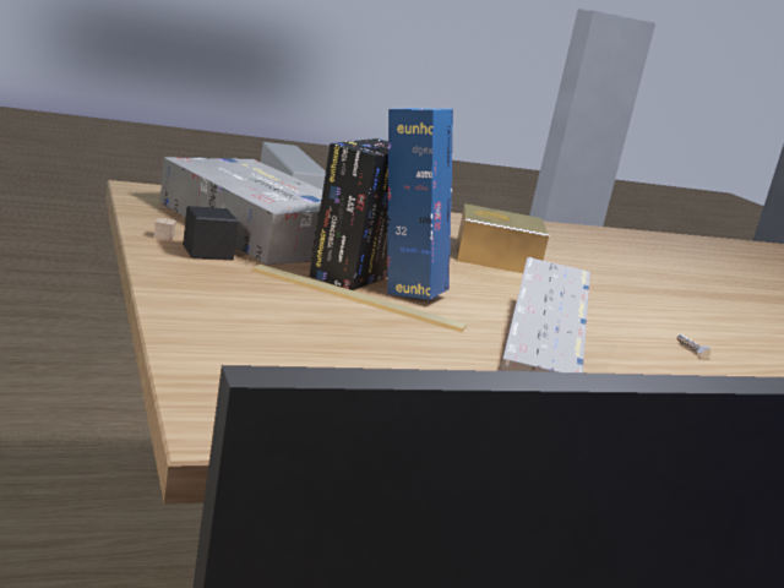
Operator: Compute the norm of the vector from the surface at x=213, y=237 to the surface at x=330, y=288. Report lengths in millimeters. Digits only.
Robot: 134
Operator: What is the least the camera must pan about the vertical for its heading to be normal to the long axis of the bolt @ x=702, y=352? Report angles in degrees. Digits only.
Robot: 67
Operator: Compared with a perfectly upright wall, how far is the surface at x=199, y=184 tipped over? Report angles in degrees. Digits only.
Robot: 1
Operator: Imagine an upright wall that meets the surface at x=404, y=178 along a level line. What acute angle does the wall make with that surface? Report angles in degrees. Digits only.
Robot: 0
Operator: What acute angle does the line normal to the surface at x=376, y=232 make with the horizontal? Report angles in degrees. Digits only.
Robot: 0
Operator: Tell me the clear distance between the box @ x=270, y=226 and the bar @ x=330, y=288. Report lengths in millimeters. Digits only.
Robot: 15
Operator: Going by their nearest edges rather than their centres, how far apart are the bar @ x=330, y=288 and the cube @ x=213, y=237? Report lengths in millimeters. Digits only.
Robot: 30
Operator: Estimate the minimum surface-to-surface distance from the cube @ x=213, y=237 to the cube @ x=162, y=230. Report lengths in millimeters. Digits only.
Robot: 18
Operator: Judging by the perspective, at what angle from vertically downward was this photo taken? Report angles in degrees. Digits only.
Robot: 72
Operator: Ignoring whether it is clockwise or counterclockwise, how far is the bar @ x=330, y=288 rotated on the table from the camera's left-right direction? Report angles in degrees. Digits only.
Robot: 20
